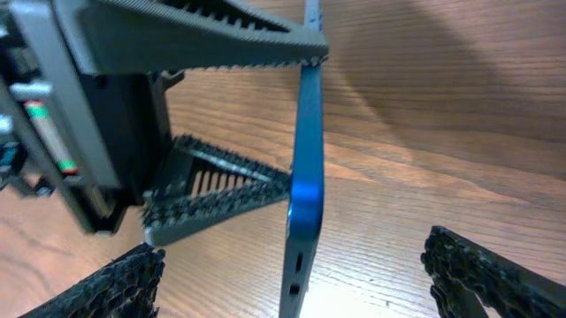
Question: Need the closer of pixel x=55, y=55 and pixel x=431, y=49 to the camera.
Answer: pixel x=55, y=55

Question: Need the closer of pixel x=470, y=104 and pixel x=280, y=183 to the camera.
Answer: pixel x=280, y=183

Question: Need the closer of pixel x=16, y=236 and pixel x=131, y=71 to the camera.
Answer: pixel x=131, y=71

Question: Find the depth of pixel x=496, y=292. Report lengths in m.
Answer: 0.065

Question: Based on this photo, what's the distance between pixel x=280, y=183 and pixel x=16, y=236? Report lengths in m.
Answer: 0.634

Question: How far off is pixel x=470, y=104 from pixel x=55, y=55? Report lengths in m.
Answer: 0.265

